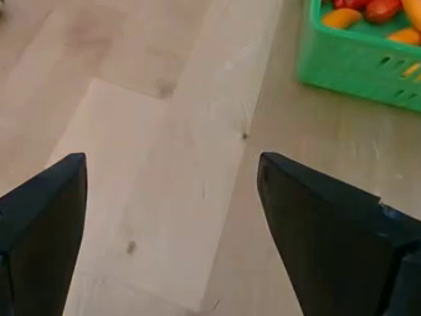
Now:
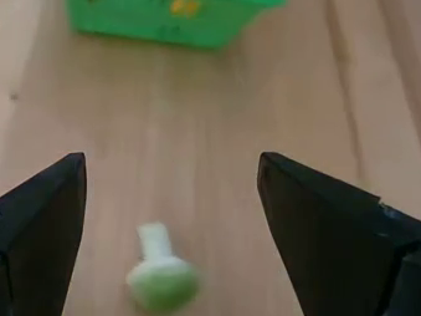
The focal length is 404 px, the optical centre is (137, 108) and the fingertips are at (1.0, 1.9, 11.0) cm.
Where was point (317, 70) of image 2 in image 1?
out of view
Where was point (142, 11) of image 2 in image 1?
[369, 71]
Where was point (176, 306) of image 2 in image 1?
out of view
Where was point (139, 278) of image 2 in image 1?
out of view
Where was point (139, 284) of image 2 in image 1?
out of view
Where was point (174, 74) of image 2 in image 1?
[399, 138]
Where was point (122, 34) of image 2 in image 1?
[348, 91]
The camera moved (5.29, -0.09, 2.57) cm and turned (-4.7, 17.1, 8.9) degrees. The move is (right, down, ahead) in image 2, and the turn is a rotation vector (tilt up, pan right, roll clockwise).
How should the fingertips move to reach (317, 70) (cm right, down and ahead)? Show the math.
Same point in image 1: out of view, so can't triangulate
Depth ≈ 25.2 cm
Right of the camera = (x - centre x) · depth / focal length = (317 - 137) · 25.2 / 404 = 11.2 cm
Down from the camera = (y - centre y) · depth / focal length = (70 - 108) · 25.2 / 404 = -2.4 cm
Offset = (right, down, depth) - fingertips = (11.2, -2.4, 25.2) - (1.0, 1.9, 11.0) = (10.2, -4.3, 14.2) cm
Between the fingers? no
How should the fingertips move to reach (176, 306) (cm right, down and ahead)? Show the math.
Same point in image 1: out of view, so can't triangulate
Depth ≈ 15.9 cm
Right of the camera = (x - centre x) · depth / focal length = (176 - 137) · 15.9 / 404 = 1.5 cm
Down from the camera = (y - centre y) · depth / focal length = (306 - 108) · 15.9 / 404 = 7.8 cm
Offset = (right, down, depth) - fingertips = (1.5, 7.8, 15.9) - (1.0, 1.9, 11.0) = (0.5, 5.9, 4.9) cm
Between the fingers? no
